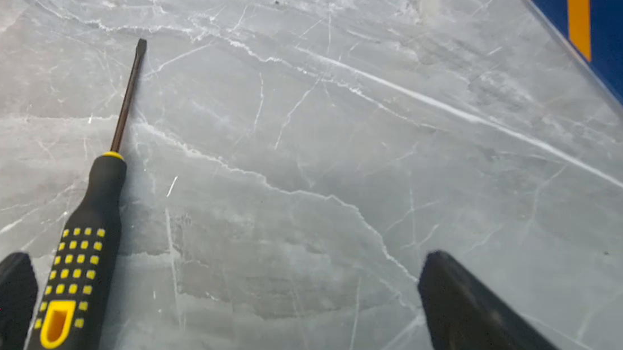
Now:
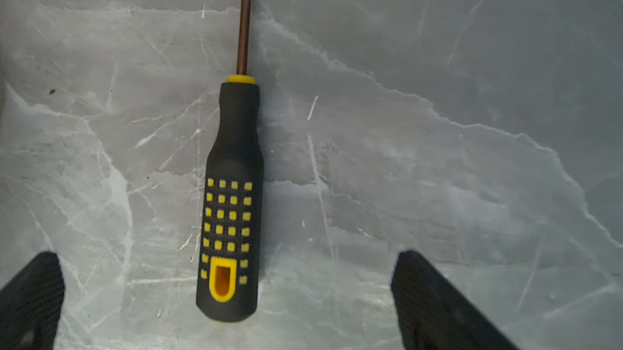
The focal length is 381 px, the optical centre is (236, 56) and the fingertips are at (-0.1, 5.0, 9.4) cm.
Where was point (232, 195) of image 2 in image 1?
[84, 240]
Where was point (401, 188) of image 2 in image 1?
[243, 249]
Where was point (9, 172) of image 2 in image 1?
out of view
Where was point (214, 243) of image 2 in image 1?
[56, 288]
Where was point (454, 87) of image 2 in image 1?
[280, 164]
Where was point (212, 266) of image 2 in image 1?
[48, 312]
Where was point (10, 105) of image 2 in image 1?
out of view
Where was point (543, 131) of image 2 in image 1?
[345, 192]
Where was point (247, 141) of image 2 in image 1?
[108, 199]
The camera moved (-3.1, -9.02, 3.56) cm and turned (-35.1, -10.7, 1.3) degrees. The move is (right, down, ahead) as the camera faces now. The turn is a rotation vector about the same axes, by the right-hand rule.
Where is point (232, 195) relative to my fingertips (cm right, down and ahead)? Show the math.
Match in image 1: (84, 240)
Lens distortion: small
Corrected for the turn = (84, 240) rotated by (35.1, 10.7, -1.3) degrees = (174, -8)
Shift in y = -8 - 195 = -203 px
Pixels from centre = -8 - 56 = -64 px
Depth = (focal length * move down - pixels from centre * move ahead) / shift = (381 * (-9.02) - (-64) * 3.56) / (-203) = (-3436.62 - (-227.84)) / (-203) = -3208.78 / (-203) = 15.8 cm
Right of the camera ~ -0.2 cm
Down from the camera ~ 5.4 cm
Offset = (right, down, depth) - fingertips = (-0.2, 5.4, 15.8) - (-0.1, 5.0, 9.4) = (-0.1, 0.4, 6.4) cm
Would the fingertips close on that exact spot? no
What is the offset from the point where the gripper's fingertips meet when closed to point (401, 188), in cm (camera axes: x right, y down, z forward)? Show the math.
Match in image 1: (243, 249)
Lens distortion: small
Corrected for the turn = (243, 249) rotated by (35.1, 10.7, -1.3) degrees = (315, 0)
Shift in y = 0 - 188 = -188 px
Pixels from centre = 0 - 56 = -56 px
Depth = (focal length * move down - pixels from centre * move ahead) / shift = (381 * (-9.02) - (-56) * 3.56) / (-188) = (-3436.62 - (-199.36)) / (-188) = -3237.26 / (-188) = 17.2 cm
Right of the camera ~ 7.5 cm
Down from the camera ~ 5.6 cm
Offset = (right, down, depth) - fingertips = (7.5, 5.6, 17.2) - (-0.1, 5.0, 9.4) = (7.6, 0.6, 7.8) cm
Would the fingertips close on that exact spot? no
